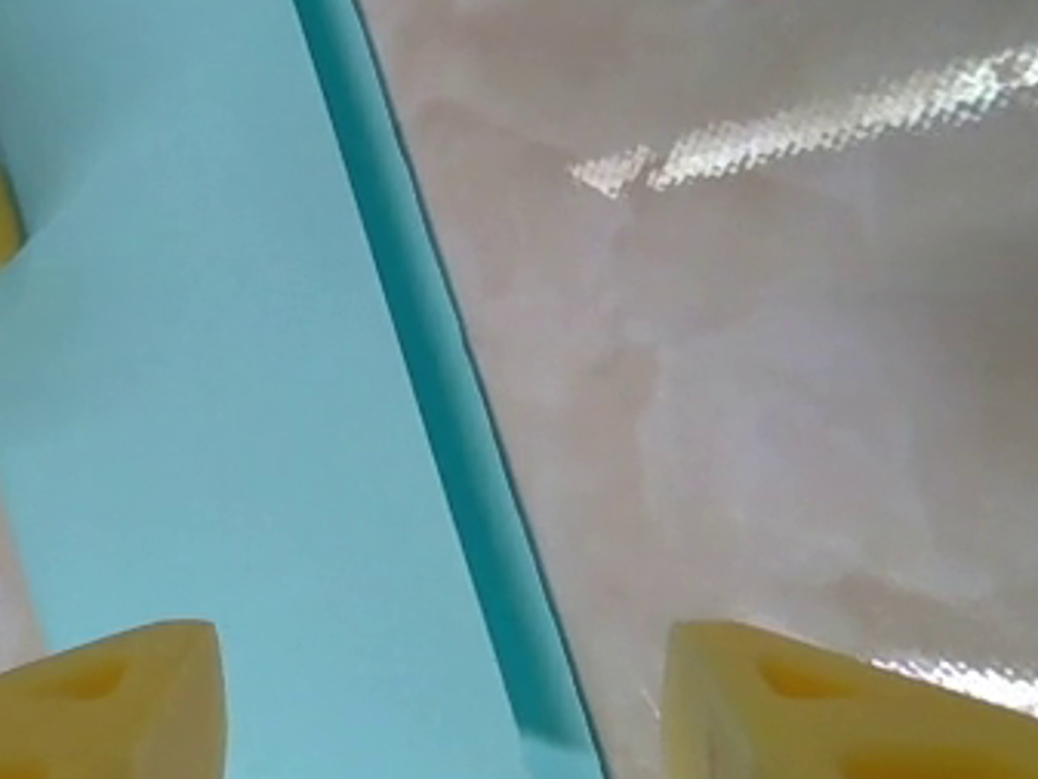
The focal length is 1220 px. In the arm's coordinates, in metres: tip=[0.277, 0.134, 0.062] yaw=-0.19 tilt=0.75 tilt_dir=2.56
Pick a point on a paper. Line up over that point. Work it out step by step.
Paper: pixel (186, 367)
Spot straight below the gripper: (764, 467)
Offset right in the image ≈ -0.100 m
Offset up in the image ≈ -0.008 m, ignoring height (the point only appears above the landing spot because of the viewpoint)
Image right, in the arm's axes = (cos(yaw), sin(yaw)) = (cos(-0.19), sin(-0.19)) = (0.982, -0.189)
Image up, in the arm's axes = (-sin(yaw), cos(yaw)) = (0.189, 0.982)
Move = offset right · image right + offset up · image up = -0.100 · (0.982, -0.189) + (-0.008) · (0.189, 0.982) = (-0.100, 0.011) m
Goal = tip + move = (0.277, 0.134) + (-0.100, 0.011) = (0.177, 0.145) m
Length of the move = √((-0.100)² + 0.011²) = 0.101 m
Lined up to begin with (within 0.02 m)? 0.101 ≥ 0.02, so no
